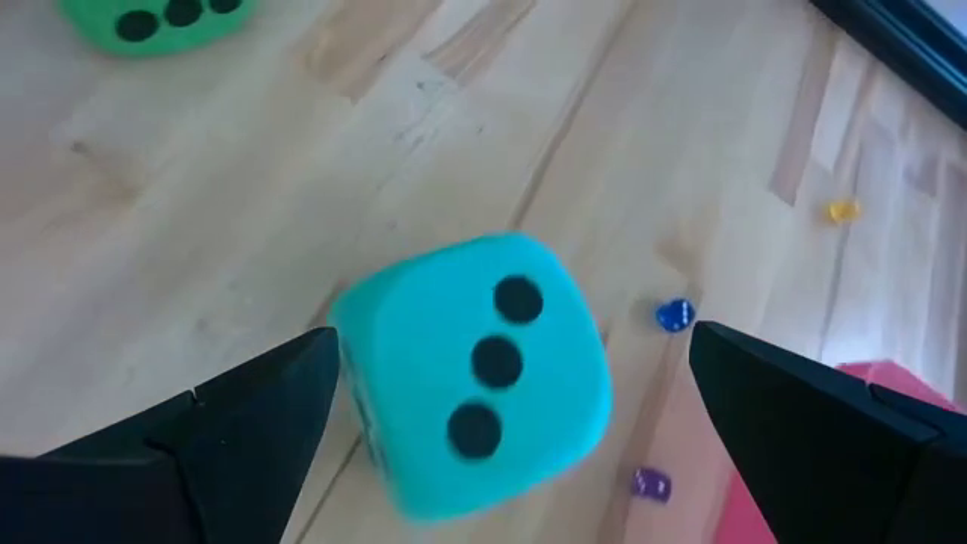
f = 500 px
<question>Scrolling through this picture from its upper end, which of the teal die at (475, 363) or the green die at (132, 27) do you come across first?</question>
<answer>the green die</answer>
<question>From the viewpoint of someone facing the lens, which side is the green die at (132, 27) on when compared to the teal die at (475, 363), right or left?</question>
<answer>right</answer>
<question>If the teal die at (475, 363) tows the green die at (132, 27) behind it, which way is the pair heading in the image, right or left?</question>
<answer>right</answer>
